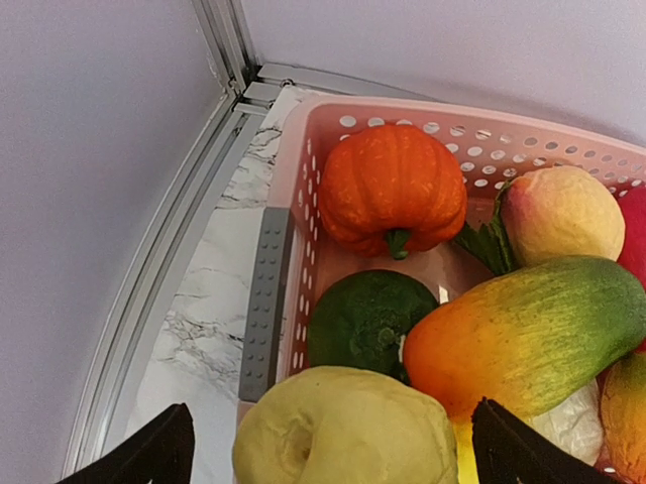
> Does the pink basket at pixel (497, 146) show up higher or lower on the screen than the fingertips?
Higher.
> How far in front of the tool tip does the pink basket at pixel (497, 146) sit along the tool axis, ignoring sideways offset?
0.118m.
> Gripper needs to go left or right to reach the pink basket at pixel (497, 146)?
Right.
